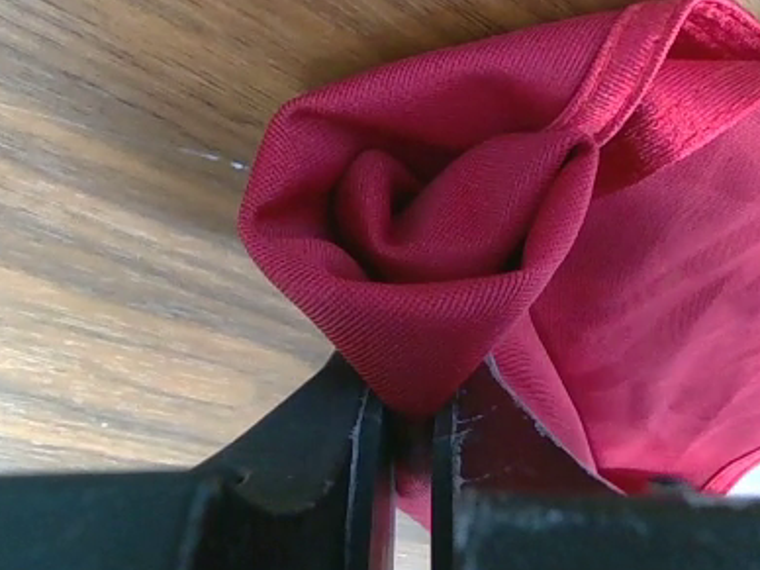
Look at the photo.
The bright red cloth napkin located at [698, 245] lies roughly 62mm from the fingertips.
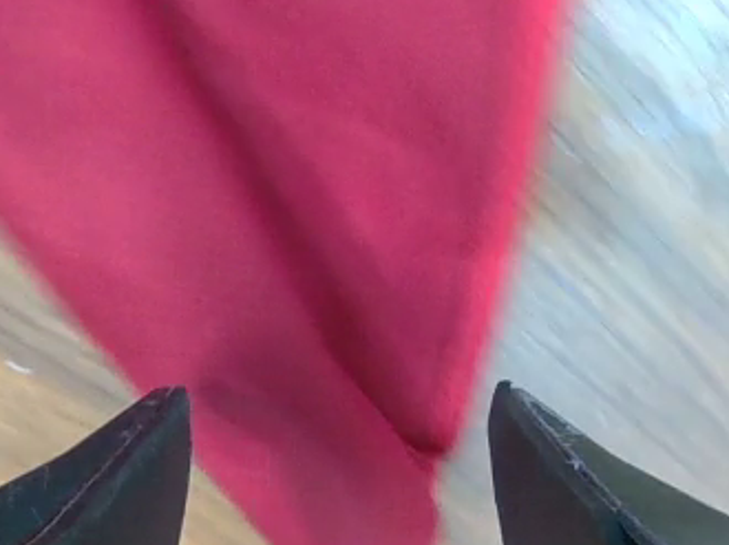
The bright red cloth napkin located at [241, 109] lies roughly 61mm from the fingertips.
